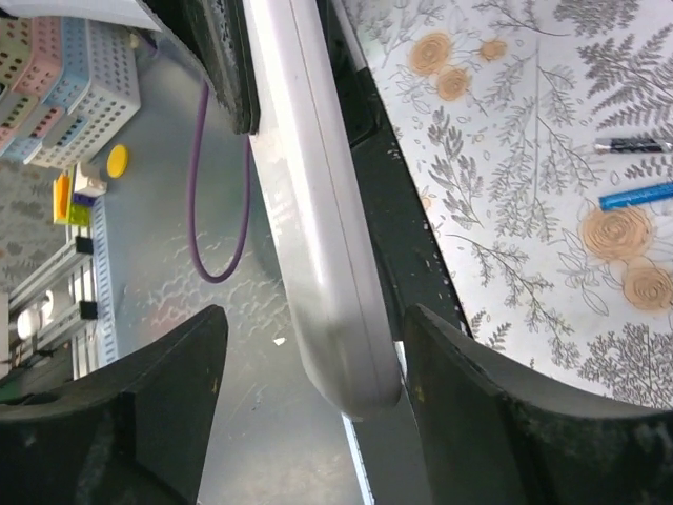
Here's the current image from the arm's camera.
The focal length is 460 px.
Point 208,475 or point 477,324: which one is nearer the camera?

Of the two, point 208,475 and point 477,324, the one nearest the camera is point 477,324.

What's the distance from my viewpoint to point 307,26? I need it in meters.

The camera is separated from point 307,26 by 0.113 meters.

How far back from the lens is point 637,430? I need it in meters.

Relative to the camera, point 637,430 sits at a depth of 0.045 meters.

